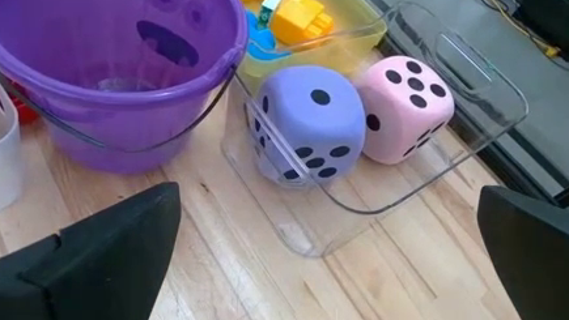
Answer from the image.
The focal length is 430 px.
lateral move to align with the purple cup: 170mm to the left.
